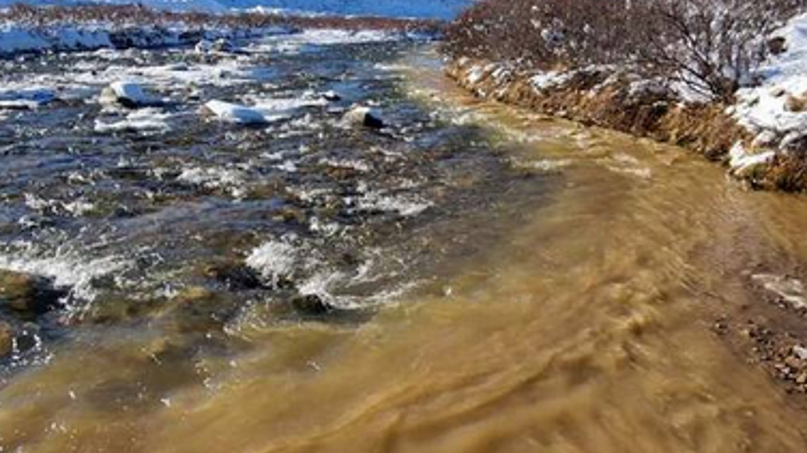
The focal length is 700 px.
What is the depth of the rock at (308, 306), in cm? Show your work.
Endpoints: (291, 305), (330, 305)
Actual size ≈ 33.7 cm
Size in pixels = 330 - 291 = 39 px
Depth = focal length * actual size / size in pixels = 700 * 33.7 / 39 = 604.9 cm
